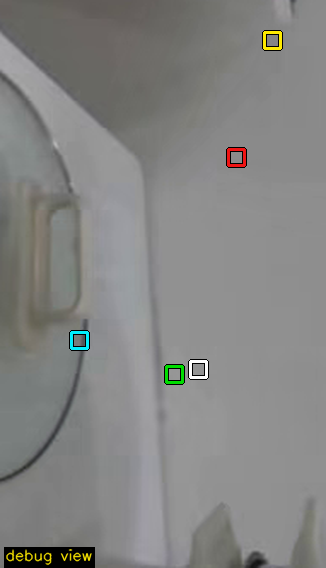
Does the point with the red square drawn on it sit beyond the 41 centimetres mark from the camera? yes
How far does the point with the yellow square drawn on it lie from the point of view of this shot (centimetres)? 71.1 centimetres
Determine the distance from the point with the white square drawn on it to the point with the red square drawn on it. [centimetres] 26.9 centimetres
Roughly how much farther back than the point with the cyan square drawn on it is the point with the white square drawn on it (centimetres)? 21.0 centimetres
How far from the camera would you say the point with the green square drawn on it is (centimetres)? 71.1 centimetres
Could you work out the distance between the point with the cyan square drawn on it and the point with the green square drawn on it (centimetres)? 24.2 centimetres
